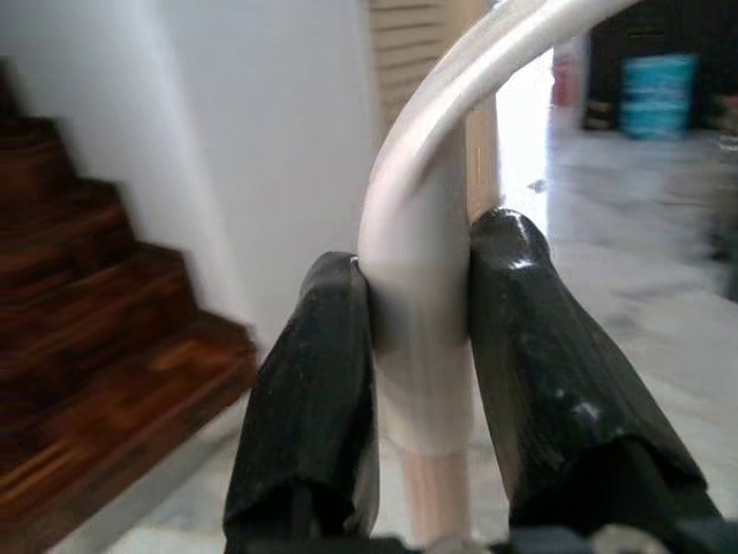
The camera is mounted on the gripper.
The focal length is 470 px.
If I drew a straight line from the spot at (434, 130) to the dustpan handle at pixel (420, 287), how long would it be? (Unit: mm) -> 27
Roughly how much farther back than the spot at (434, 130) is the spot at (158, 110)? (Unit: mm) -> 835
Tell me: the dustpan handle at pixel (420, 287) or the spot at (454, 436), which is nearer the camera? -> dustpan handle at pixel (420, 287)
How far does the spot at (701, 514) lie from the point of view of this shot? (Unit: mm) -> 71
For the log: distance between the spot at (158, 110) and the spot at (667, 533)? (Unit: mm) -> 1011
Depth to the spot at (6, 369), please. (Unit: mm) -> 931
